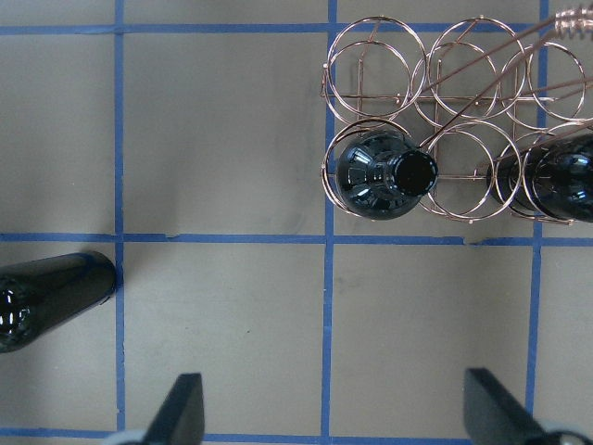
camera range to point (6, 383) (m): 0.515
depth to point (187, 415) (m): 0.125
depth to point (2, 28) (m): 0.490
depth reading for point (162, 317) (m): 0.505
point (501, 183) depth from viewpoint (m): 0.435
